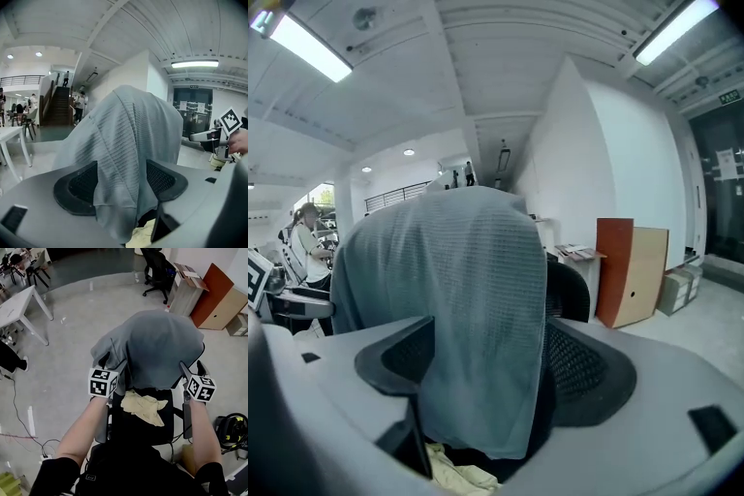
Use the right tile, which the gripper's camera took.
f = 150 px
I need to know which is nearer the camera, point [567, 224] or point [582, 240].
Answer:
point [582, 240]
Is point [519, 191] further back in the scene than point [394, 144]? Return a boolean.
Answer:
True
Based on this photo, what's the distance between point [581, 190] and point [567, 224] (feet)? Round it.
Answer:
2
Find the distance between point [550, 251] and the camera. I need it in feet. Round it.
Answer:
9
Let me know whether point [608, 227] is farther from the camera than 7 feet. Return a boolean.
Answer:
False
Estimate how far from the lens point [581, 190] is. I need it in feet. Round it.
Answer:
5
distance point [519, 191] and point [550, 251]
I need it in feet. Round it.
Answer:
9
